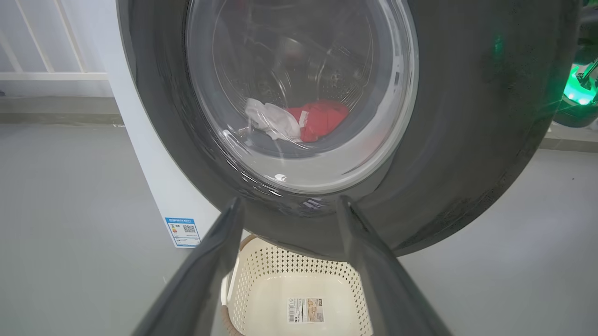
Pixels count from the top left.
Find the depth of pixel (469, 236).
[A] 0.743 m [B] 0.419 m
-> A
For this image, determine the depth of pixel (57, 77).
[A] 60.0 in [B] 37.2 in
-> B
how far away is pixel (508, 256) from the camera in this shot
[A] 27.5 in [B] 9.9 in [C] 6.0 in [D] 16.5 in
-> A
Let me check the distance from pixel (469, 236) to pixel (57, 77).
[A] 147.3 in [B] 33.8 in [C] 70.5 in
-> C
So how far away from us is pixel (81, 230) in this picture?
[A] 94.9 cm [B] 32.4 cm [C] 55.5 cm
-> C
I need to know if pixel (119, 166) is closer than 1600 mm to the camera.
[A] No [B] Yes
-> B
